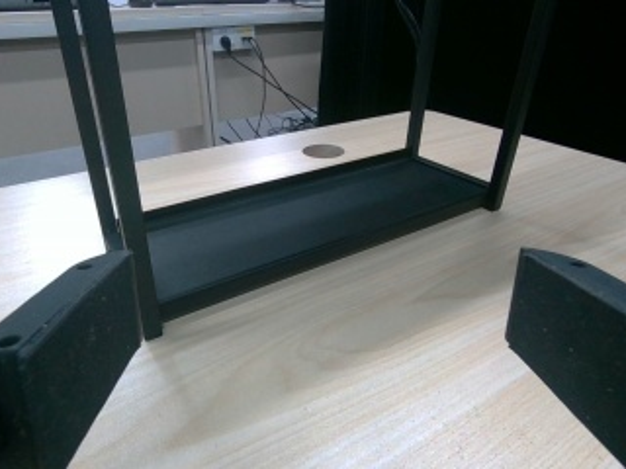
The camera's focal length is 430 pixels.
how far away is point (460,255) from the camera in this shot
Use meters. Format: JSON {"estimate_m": 0.346}
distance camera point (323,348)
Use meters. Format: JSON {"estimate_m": 0.252}
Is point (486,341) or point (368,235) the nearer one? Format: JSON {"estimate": "point (486,341)"}
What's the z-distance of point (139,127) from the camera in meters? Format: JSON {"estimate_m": 1.486}
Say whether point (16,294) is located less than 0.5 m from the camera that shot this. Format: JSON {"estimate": true}
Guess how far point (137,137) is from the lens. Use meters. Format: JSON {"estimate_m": 1.567}
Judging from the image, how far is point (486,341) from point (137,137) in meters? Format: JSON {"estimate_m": 1.574}
